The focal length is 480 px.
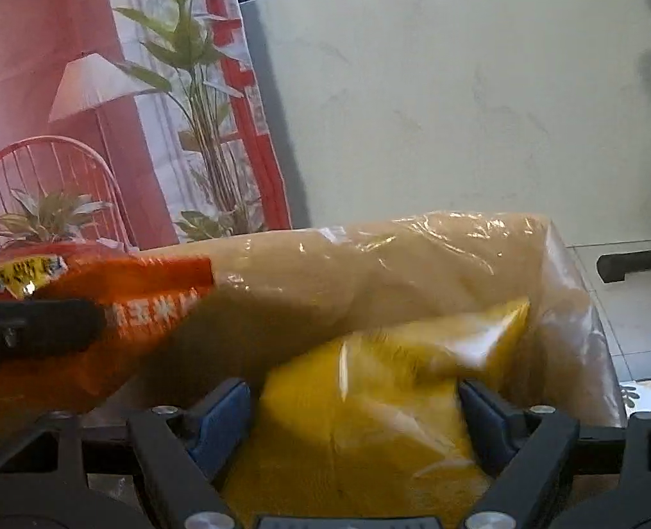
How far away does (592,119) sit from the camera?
4.237 ft

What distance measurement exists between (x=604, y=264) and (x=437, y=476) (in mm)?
1485

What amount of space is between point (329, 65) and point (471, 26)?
456 mm

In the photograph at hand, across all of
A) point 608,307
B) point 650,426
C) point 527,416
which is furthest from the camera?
point 608,307

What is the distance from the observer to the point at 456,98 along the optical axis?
137.8cm

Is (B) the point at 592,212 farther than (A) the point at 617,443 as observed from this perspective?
Yes

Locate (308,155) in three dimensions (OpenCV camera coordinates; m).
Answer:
(-0.060, -0.366, 1.577)

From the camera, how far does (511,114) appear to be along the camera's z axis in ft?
4.46

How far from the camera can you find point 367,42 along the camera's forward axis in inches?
53.30

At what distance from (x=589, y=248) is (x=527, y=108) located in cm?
53.9

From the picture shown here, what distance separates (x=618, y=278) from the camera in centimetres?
129.8

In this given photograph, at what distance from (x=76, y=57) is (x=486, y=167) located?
1.23 meters

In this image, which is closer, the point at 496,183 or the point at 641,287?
the point at 641,287

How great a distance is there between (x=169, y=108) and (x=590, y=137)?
1.25m

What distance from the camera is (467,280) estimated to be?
24.7 cm

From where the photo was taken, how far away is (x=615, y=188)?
137.3 centimetres

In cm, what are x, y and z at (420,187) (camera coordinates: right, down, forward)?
(31.2, -25.7, 155.0)

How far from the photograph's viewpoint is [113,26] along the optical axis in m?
0.94

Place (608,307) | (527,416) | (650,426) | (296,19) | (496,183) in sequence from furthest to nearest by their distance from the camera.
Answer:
1. (496,183)
2. (296,19)
3. (608,307)
4. (527,416)
5. (650,426)

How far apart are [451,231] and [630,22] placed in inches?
55.15

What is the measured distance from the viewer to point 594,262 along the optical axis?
1406mm

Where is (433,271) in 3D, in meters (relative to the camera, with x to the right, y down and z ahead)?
(0.059, 0.004, 0.256)

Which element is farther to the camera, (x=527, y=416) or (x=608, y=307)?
(x=608, y=307)
